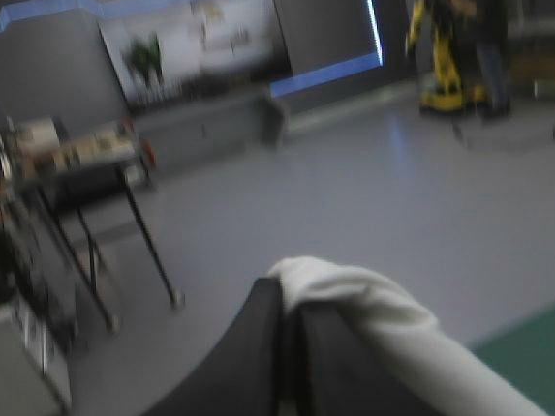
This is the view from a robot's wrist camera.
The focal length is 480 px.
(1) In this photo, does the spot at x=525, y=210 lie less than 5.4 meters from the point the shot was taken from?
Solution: Yes.
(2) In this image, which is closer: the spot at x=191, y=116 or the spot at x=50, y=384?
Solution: The spot at x=50, y=384.
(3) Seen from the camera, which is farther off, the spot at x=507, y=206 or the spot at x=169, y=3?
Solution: The spot at x=169, y=3.
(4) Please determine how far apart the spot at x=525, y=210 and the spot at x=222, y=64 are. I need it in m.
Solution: 3.26 meters.
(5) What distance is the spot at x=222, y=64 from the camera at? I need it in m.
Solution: 4.74 meters.
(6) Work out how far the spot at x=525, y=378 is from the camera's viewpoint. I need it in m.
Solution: 0.74 meters.
